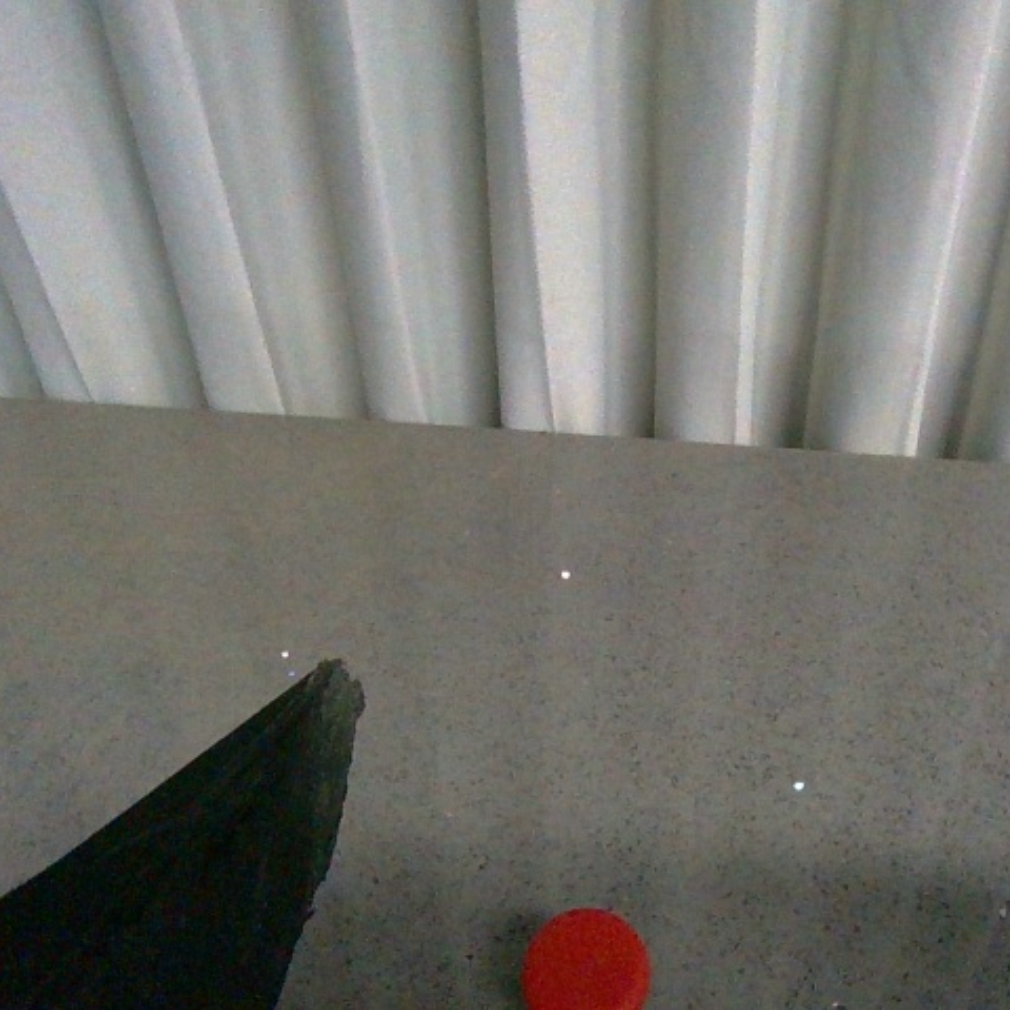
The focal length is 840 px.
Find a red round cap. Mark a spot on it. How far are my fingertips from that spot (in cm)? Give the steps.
Where the fingertips would meet: pixel (685, 694), depth ≈ 10.2 cm
Red round cap: pixel (590, 958), depth ≈ 25.4 cm
Ahead = object depth - fingertip depth = 25.4 - 10.2 = 15.2 cm
Right of the fingertips ≈ -1.5 cm
Down from the fingertips ≈ 11.3 cm
Total distance = sqrt(ahead^2 + right^2 + down^2) = sqrt(15.2^2 + (-1.5)^2 + 11.3^2) = 19.0 cm
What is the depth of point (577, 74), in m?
0.560
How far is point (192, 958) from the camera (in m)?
0.070
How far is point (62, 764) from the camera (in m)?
0.406
